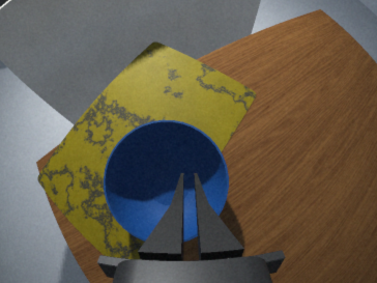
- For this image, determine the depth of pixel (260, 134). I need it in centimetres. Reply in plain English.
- Looking through the camera, pixel (260, 134) is about 35 cm away.
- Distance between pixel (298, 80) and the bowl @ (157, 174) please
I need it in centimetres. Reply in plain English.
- The distance of pixel (298, 80) from the bowl @ (157, 174) is about 38 cm.
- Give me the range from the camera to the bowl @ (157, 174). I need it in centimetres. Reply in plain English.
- The distance between the lens and the bowl @ (157, 174) is 33 cm.
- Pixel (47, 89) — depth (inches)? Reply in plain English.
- Pixel (47, 89) appears at a camera distance of 21 in.
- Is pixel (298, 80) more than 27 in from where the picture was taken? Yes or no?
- no
